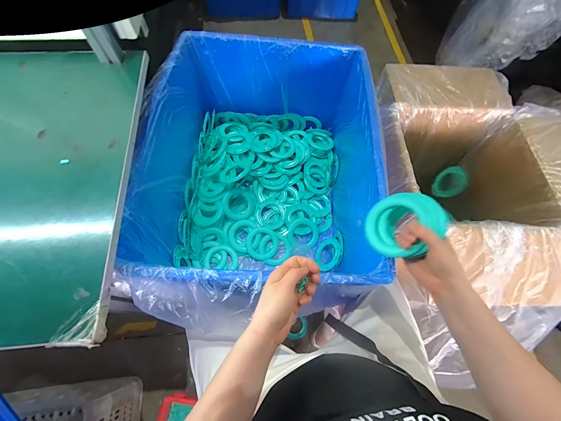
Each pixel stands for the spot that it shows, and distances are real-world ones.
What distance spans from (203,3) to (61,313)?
2217 mm

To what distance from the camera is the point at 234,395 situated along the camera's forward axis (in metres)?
0.285

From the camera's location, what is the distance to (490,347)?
13.12 inches

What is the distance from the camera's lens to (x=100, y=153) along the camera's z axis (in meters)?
0.484

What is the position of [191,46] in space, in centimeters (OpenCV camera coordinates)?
(-26.3, -48.4, 76.0)

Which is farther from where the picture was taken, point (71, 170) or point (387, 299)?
point (387, 299)

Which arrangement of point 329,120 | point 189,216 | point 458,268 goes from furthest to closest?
point 329,120 > point 189,216 > point 458,268

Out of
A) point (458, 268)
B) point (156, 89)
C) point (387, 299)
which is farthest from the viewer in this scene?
point (156, 89)

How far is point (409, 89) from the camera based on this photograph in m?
0.745

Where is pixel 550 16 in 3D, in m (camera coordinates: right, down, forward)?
(1.136, -0.814, 1.083)

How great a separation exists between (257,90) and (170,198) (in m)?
0.480

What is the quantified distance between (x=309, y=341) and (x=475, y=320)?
0.791 meters

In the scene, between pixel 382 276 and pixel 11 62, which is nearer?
pixel 382 276

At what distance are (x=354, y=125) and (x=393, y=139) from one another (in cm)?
12.9

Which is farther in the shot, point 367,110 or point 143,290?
point 367,110

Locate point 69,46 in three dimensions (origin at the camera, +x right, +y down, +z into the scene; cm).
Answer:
(-49.8, -38.8, 60.8)

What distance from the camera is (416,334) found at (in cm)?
52.9

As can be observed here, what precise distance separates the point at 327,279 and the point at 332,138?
67.9 centimetres

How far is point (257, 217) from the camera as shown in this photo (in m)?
0.877

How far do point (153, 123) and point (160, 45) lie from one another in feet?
3.618

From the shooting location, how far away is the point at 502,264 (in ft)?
1.828

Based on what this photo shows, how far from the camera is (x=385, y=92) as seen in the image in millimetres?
773

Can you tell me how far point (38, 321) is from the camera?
0.367 meters
